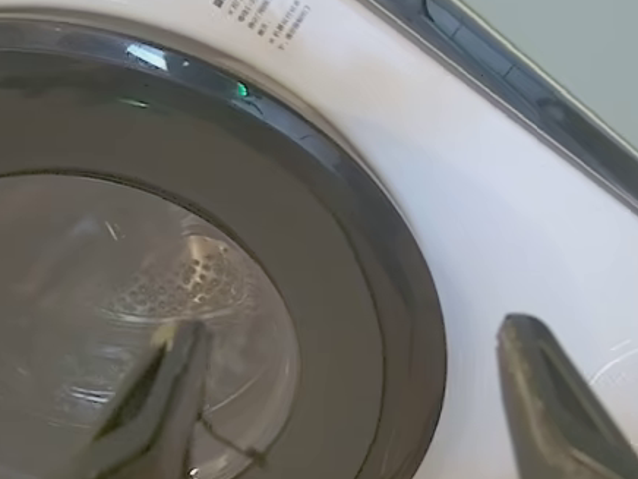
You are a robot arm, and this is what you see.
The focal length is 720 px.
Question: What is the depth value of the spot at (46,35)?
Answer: It's roughly 372 mm from the lens.

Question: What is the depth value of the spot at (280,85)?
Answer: It's roughly 428 mm from the lens.

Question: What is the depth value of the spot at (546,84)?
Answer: It's roughly 456 mm from the lens.

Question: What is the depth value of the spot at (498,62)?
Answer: It's roughly 447 mm from the lens.

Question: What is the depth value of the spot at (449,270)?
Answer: It's roughly 497 mm from the lens.

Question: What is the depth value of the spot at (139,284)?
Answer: It's roughly 511 mm from the lens.

